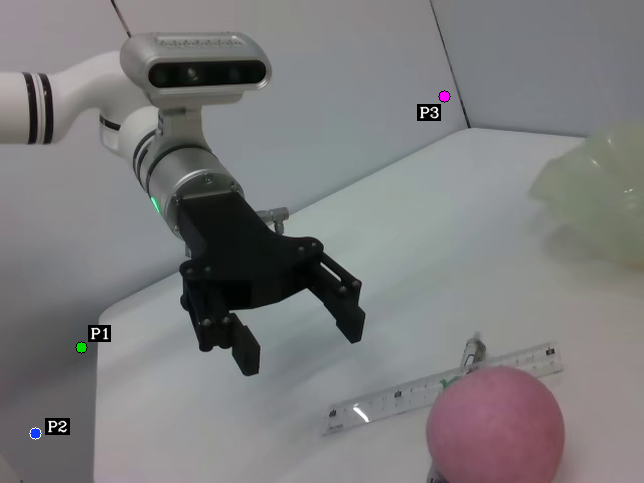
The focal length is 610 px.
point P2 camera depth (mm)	838
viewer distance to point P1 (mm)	829
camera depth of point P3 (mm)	929
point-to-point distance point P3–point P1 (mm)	635
